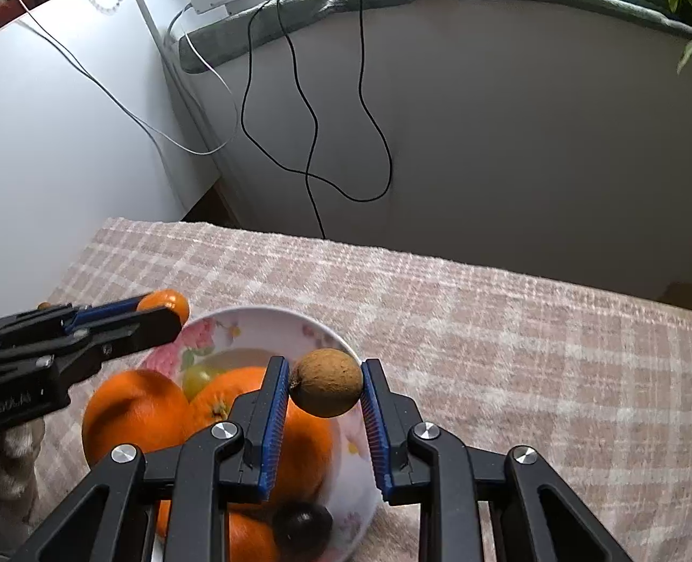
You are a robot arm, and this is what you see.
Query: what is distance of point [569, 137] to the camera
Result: about 34.2 cm
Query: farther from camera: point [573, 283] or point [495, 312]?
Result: point [573, 283]
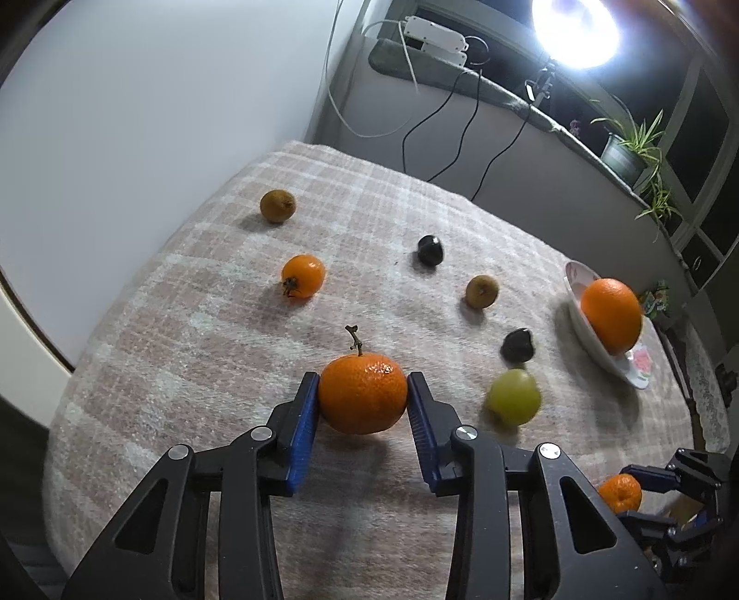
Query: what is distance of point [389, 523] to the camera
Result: about 9.6 cm
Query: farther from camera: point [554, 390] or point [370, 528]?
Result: point [554, 390]
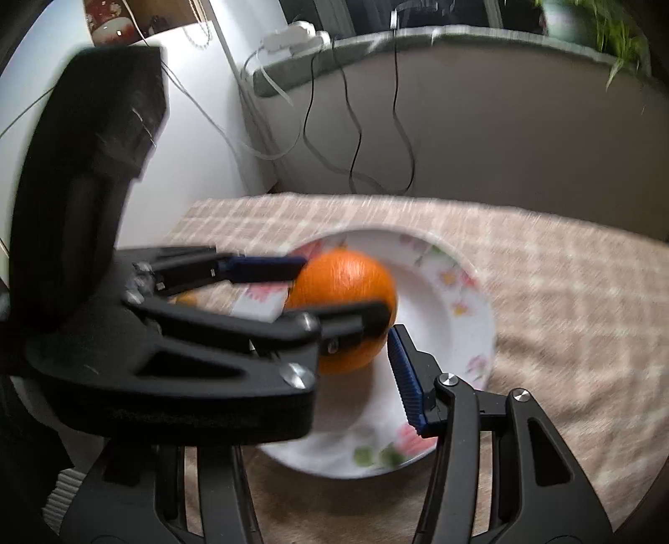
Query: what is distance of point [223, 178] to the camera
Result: about 53.7 cm
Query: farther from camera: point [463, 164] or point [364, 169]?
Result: point [364, 169]
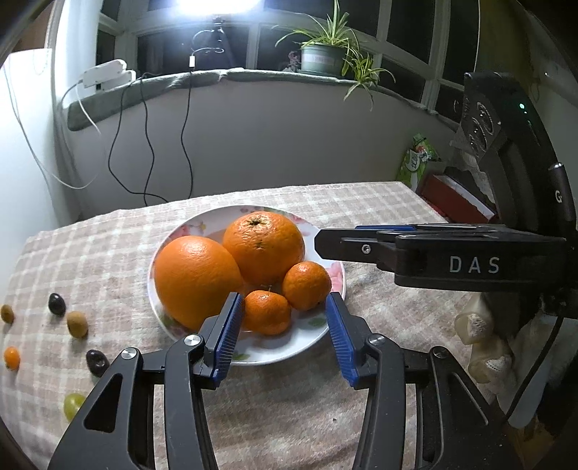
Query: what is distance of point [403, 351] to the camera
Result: about 6.8 cm
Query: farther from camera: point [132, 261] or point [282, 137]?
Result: point [282, 137]
